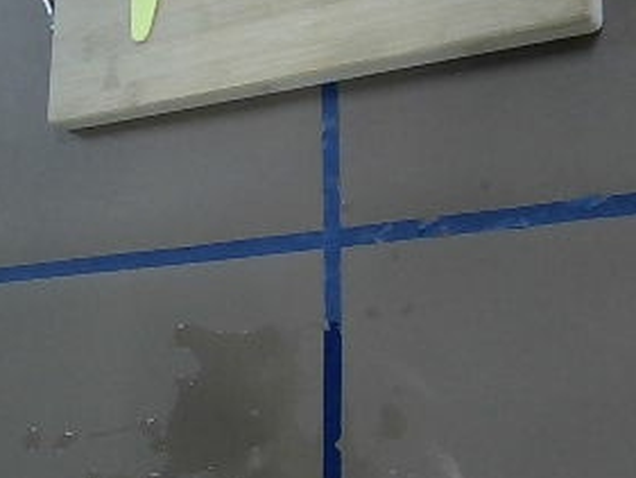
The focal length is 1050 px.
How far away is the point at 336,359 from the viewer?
518 millimetres

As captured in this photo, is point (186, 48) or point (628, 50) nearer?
point (628, 50)

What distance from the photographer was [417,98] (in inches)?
20.55

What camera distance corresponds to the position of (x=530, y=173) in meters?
0.485

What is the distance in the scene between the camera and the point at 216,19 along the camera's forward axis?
57.5 centimetres

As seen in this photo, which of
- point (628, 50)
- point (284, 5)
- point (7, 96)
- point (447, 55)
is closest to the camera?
point (628, 50)

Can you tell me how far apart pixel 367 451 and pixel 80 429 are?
18.5 centimetres

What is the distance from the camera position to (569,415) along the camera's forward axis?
0.456 metres

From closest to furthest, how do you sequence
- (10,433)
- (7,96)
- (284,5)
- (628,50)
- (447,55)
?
(628,50) < (447,55) < (284,5) < (10,433) < (7,96)

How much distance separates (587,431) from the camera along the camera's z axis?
0.451 meters

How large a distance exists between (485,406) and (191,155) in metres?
0.223

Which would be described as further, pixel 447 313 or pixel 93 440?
pixel 93 440

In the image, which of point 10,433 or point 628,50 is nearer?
point 628,50

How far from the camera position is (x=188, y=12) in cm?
58.7

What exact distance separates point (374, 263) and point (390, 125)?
0.230 ft

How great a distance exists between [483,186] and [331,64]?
0.334 ft

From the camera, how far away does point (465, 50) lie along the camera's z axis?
502 millimetres

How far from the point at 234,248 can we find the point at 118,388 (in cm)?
10.6

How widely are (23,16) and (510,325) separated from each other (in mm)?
392

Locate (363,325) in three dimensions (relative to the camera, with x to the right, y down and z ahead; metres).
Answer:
(0.022, 0.042, 0.514)

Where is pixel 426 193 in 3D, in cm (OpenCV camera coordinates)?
(5.2, -2.2, 50.9)

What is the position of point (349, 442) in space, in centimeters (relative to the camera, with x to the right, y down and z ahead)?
(1.5, 9.9, 50.6)

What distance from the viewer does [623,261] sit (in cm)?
45.7
